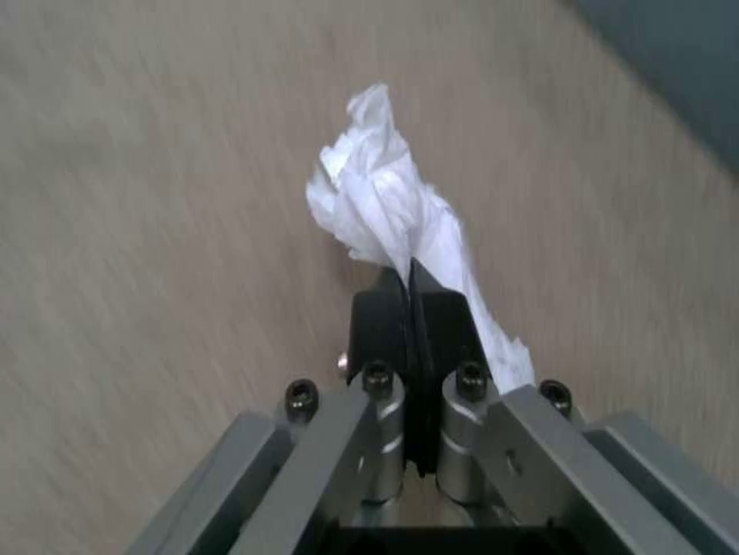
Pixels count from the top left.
> what is distance of the surface at 513,459 to the camera
In mm, please.
The surface at 513,459 sits about 80mm away.
> How far back from the lens is the surface at 402,304? In mm, please.
About 125mm from the camera.
> Not the pixel distance, the real one: how far is the surface at 213,340 from the surface at 513,459? In mm, please.
About 147mm apart.
> If you measured from the camera, how much farther would the surface at 281,283 be than the surface at 466,366? In mm, please.
Around 102mm deeper.
> Depth to the surface at 255,368, please. In mm, please.
The surface at 255,368 sits about 179mm away.
